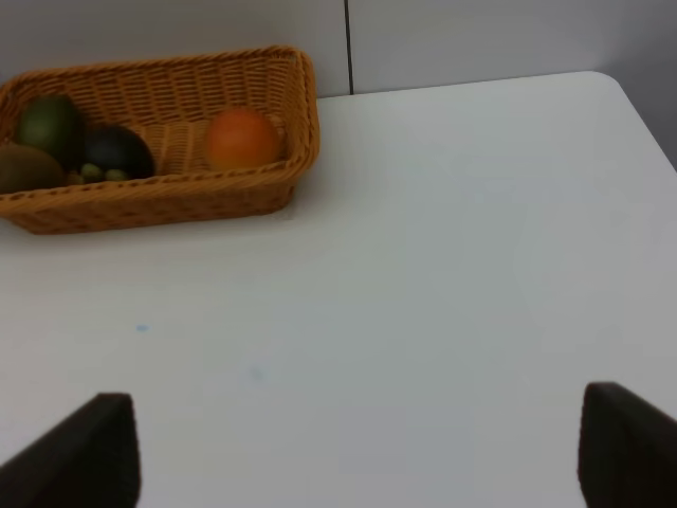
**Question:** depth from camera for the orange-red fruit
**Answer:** 21.3 in.

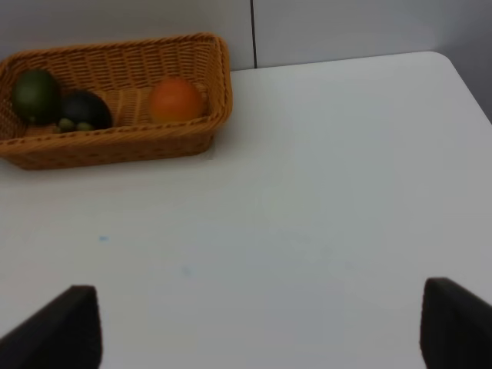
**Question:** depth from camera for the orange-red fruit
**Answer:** 21.3 in.

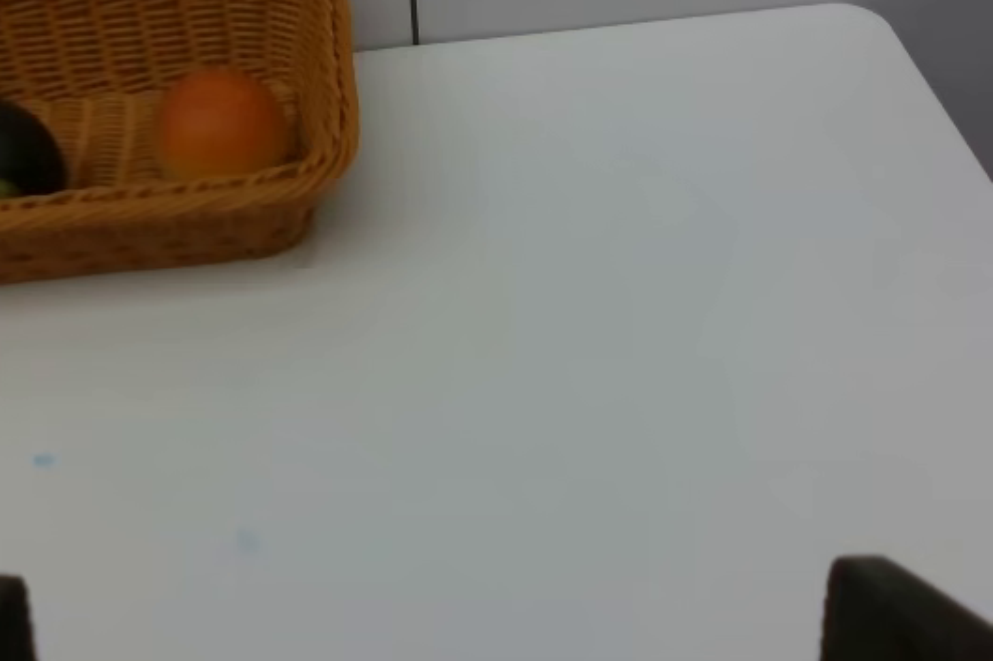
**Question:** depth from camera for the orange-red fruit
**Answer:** 21.3 in.

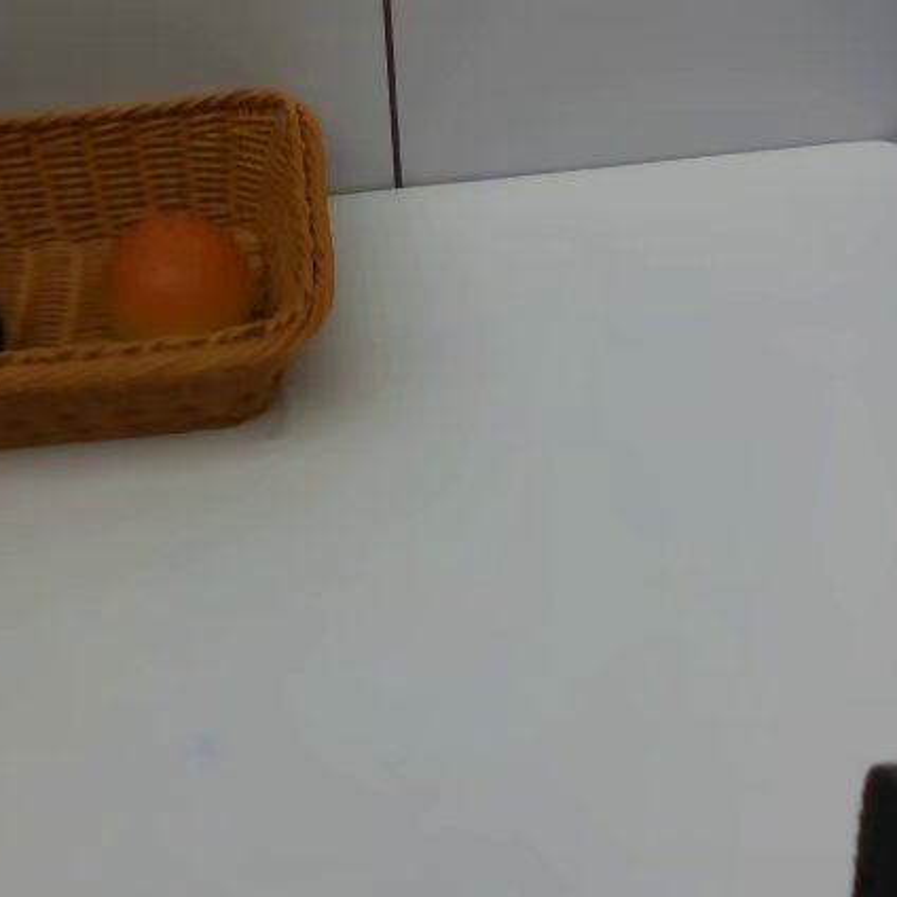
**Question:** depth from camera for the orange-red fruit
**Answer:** 21.3 in.

